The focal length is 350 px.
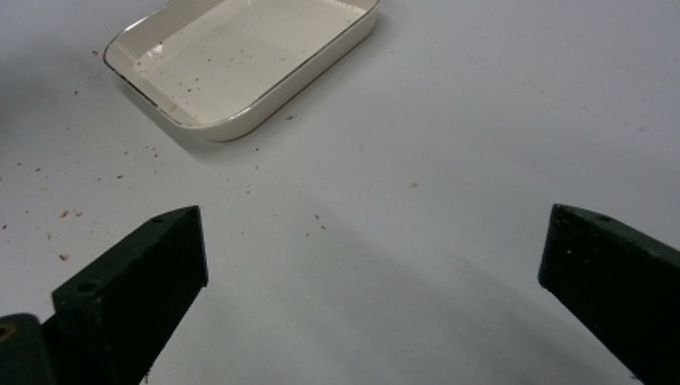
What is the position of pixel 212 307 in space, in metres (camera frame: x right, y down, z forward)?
(-0.050, 0.045, 0.137)

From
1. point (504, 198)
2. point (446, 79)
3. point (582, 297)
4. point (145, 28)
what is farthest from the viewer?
point (145, 28)

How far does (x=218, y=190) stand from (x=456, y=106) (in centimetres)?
12.3

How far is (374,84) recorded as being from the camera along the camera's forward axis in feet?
0.628

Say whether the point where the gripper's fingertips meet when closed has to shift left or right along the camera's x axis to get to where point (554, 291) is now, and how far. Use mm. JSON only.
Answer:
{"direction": "right", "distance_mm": 44}

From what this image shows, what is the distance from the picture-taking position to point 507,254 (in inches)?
4.98

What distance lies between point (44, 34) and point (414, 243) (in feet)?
1.254

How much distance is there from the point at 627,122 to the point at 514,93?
0.047 meters

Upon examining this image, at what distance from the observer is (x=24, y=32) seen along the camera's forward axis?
0.323m

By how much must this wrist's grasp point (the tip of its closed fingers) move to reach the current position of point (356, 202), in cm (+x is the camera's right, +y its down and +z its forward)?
(-0.1, -0.2, 3.9)

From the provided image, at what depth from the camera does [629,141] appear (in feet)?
0.467

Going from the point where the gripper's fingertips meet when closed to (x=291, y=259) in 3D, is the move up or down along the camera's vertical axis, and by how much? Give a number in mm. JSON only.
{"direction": "down", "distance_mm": 21}

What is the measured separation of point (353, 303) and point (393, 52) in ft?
0.483

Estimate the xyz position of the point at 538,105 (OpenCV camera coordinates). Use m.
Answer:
(0.093, -0.041, 0.162)

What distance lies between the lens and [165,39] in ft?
0.852

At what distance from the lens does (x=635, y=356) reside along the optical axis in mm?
65

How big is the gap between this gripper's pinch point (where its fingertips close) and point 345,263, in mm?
33

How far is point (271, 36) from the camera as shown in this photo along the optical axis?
232 millimetres

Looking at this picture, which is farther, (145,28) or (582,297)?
(145,28)

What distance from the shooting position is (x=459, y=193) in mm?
144

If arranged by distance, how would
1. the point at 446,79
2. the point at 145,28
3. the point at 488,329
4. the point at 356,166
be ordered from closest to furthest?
the point at 488,329 → the point at 356,166 → the point at 446,79 → the point at 145,28

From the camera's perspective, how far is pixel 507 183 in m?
0.142

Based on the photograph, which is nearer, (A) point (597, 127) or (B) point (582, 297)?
(B) point (582, 297)

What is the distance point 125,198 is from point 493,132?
18.4cm

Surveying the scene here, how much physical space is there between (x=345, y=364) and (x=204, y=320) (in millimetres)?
58

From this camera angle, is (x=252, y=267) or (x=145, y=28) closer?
(x=252, y=267)

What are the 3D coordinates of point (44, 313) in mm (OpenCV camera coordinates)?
(-122, 50, 144)
